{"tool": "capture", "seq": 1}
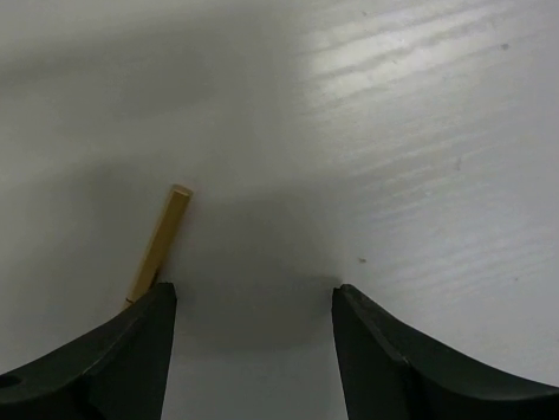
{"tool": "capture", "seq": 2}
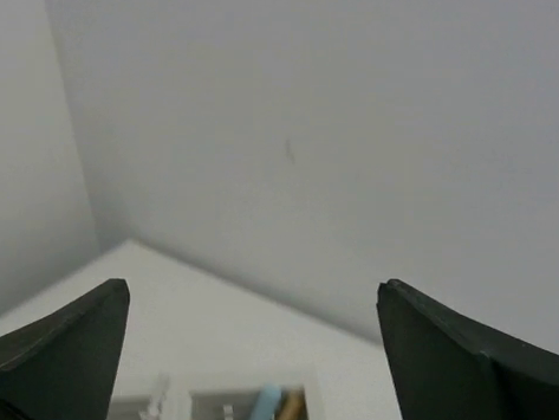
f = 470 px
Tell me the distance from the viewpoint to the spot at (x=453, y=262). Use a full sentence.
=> Relative to the camera, the spot at (x=453, y=262) sits at a depth of 43.1 centimeters.
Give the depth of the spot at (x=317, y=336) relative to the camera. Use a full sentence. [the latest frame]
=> Seen from the camera, the spot at (x=317, y=336) lies at a depth of 52.0 centimeters.
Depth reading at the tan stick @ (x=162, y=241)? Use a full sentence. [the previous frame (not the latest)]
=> The tan stick @ (x=162, y=241) lies at roughly 14.2 centimeters from the camera.
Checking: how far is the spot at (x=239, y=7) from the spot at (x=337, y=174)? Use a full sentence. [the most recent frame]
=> The segment joining the spot at (x=239, y=7) and the spot at (x=337, y=174) has a length of 18.8 centimeters.
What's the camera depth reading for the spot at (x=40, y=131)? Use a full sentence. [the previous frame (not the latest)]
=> The spot at (x=40, y=131) appears at a camera distance of 13.5 centimeters.
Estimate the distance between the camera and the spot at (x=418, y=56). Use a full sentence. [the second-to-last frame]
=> The photo places the spot at (x=418, y=56) at a depth of 13.5 centimeters.
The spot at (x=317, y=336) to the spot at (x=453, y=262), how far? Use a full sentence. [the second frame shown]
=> A string stretched from the spot at (x=317, y=336) to the spot at (x=453, y=262) would measure 17.5 centimeters.
